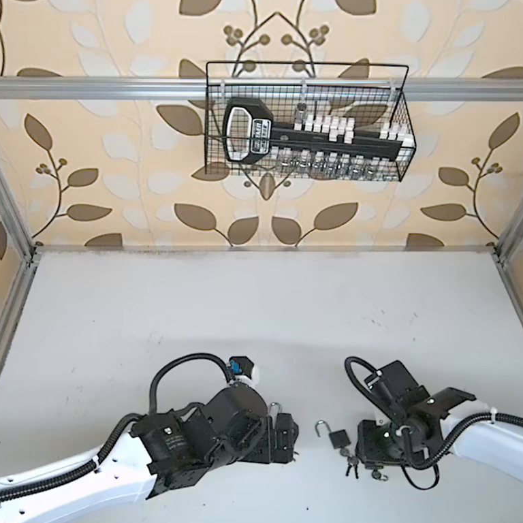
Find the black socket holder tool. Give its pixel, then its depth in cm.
(334, 145), 83.6 cm
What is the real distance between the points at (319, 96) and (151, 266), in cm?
54.9
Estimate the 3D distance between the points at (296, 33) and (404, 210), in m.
0.494
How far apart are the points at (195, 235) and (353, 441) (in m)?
0.615
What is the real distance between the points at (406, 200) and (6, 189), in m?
0.912
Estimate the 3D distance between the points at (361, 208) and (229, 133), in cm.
43.6
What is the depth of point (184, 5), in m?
0.841
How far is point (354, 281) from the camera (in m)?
1.204
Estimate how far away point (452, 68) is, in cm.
91.7
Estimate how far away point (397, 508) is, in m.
0.852
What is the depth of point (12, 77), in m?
0.937
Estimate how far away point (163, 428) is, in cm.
57.5
